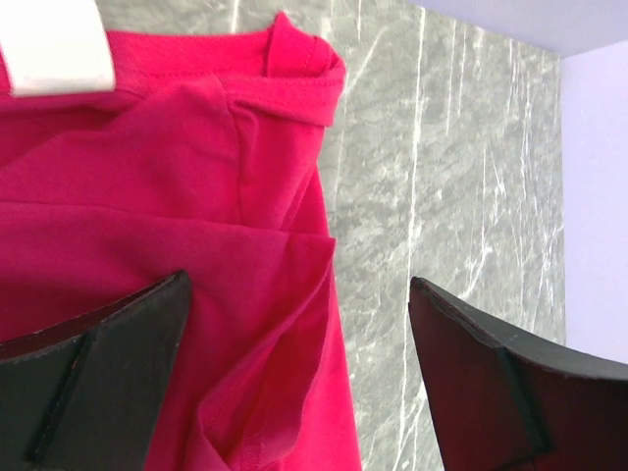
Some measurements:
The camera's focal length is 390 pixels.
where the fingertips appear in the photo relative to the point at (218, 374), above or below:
above
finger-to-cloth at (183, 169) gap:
62 mm
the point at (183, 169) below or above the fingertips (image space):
above
